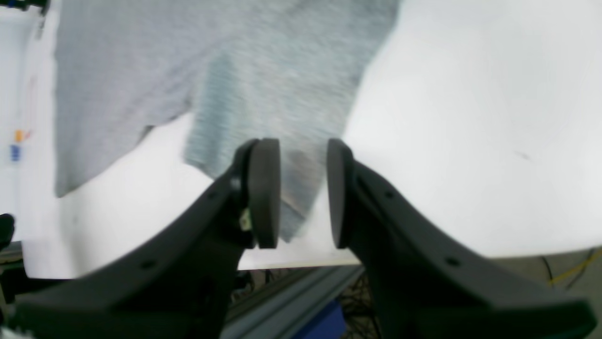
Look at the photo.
**Estimate the true distance between point (193, 116) and point (22, 98). Roughly is fine. Reply in plain English.**
The distance is about 85 centimeters.

**is the camera less than 50 centimeters away from point (155, 67)**
yes

**So how far away from us is point (22, 98) in this picture? Roughly is fine. Reply in plain English.**
It's 70 centimeters away.

**depth of point (197, 212)
Roughly is fine. Reply in plain English.**
The depth is 8 centimeters.

**What's farther from the viewpoint: point (249, 137) or point (530, 198)? Reply in plain English.**
point (249, 137)

**Which one is more distant from the lens: point (193, 116) or point (337, 263)? Reply in plain English.**
Point (193, 116), it's more distant.

